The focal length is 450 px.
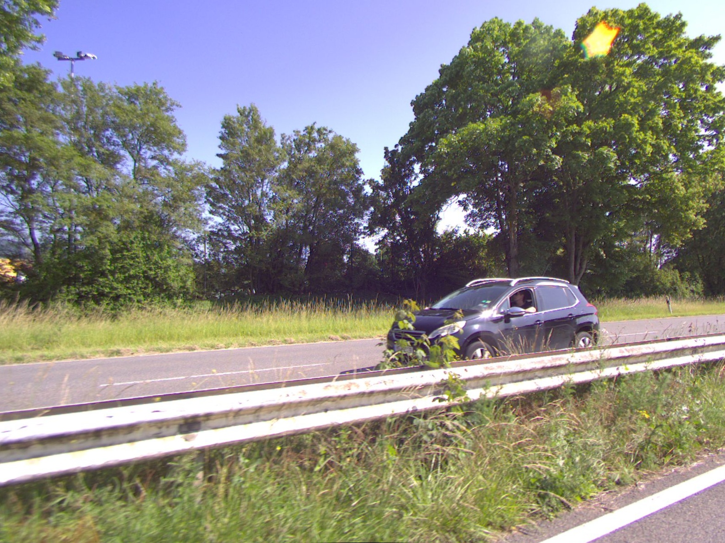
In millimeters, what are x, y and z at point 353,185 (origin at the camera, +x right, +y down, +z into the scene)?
(-618, -5641, 30501)

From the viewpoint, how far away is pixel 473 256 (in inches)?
1494

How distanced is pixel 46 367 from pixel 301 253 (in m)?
22.7

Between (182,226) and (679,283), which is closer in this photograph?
(182,226)

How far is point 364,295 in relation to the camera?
1200 inches

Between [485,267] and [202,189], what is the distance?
23390mm

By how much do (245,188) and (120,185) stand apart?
7.79 meters

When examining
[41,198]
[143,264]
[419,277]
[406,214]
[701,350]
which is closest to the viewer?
[701,350]

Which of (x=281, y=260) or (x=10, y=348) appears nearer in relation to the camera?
(x=10, y=348)

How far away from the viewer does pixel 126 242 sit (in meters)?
22.3

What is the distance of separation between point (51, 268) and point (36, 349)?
11.6m

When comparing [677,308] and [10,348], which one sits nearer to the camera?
[10,348]

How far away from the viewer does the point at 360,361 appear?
28.9ft

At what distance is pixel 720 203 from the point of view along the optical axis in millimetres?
36740

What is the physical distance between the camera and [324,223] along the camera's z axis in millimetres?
25049

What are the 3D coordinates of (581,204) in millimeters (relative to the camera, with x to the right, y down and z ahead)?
(12736, -3750, 25881)

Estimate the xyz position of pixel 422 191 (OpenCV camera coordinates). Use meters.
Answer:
(3.38, -4.33, 25.16)

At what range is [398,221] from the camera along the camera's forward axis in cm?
3181

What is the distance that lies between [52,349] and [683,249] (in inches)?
1772

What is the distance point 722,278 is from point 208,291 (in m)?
41.2

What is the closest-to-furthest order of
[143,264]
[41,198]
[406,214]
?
[41,198] → [143,264] → [406,214]

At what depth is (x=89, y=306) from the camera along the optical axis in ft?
70.0

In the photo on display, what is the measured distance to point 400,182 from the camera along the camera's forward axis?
29.0 m
